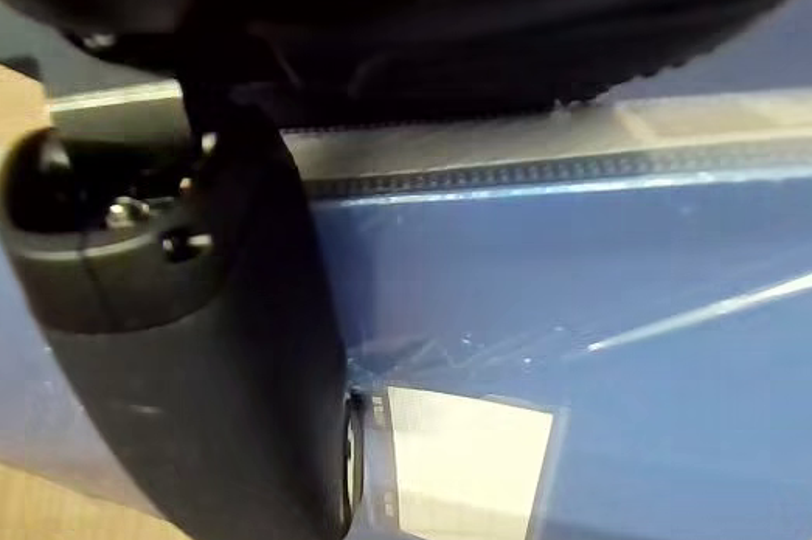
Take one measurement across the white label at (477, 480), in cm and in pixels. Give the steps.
Actual size ~ 3.4 cm
Opposite edges: (395, 464), (535, 492)
Size in pixels = sqrt((535 - 395)**2 + (492 - 464)**2) = 143 px
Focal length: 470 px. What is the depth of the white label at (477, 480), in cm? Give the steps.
Depth = focal length * actual size / size in pixels = 470 * 3.4 / 143 = 11.2 cm
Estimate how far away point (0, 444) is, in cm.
15.7
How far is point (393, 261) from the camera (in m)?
0.070
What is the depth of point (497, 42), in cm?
5.4
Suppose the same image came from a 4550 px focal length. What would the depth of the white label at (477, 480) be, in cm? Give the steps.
Depth = focal length * actual size / size in pixels = 4550 * 3.4 / 143 = 108.2 cm
